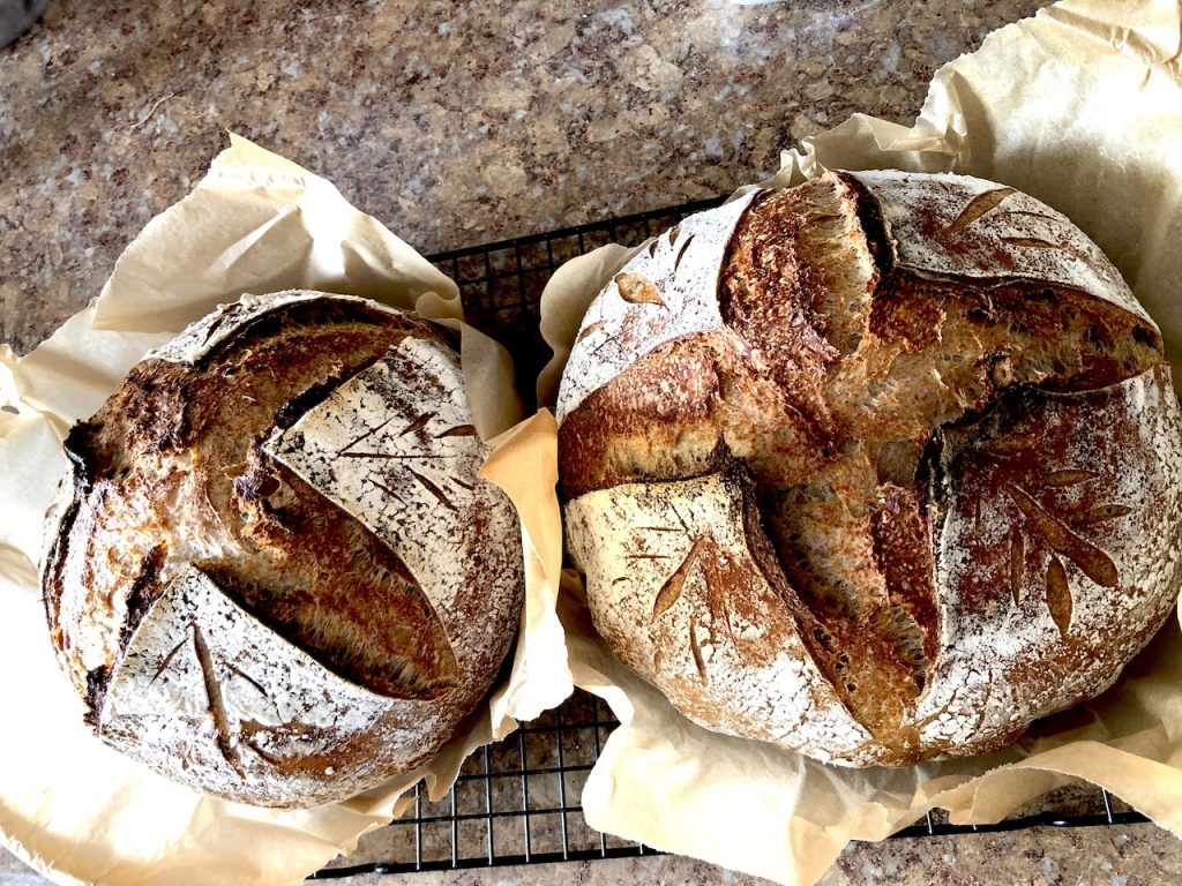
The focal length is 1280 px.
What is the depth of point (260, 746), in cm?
46.3
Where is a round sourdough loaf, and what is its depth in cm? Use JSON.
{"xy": [284, 554], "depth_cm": 45.0}
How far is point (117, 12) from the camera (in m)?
0.63
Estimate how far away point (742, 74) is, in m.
0.56
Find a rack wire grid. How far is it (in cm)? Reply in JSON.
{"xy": [570, 735], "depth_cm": 55.0}
